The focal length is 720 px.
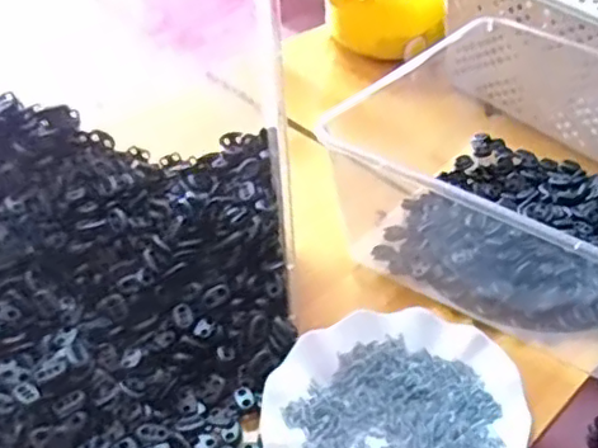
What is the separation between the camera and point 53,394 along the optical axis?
20.39 inches

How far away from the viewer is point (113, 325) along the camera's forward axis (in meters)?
0.56

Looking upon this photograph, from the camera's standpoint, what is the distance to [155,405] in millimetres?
525

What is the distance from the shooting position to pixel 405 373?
1.756ft

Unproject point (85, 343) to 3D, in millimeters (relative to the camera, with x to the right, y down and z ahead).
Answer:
(-146, 86, 546)

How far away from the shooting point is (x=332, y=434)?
0.50 meters

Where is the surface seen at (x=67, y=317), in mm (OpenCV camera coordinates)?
(-161, 69, 561)

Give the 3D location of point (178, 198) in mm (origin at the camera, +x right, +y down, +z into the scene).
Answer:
(-89, -19, 590)

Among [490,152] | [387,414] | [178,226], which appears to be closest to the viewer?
[387,414]

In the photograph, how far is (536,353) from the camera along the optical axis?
54.9 cm

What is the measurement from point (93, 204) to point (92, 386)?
5.67 inches

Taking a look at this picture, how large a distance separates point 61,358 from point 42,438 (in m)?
0.05

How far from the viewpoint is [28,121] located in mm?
625

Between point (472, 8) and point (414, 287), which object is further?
point (472, 8)

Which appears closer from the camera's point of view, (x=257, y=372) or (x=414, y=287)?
(x=257, y=372)

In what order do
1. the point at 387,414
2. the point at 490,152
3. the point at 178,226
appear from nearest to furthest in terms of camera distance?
1. the point at 387,414
2. the point at 178,226
3. the point at 490,152

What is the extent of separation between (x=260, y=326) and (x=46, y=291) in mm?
156

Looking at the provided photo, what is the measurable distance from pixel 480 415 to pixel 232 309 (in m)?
0.20

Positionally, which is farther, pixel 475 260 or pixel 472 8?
pixel 472 8

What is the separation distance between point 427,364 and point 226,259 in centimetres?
17.3

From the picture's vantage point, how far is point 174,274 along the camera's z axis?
0.56m

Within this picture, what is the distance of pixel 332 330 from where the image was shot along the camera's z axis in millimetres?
565

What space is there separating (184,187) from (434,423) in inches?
11.40
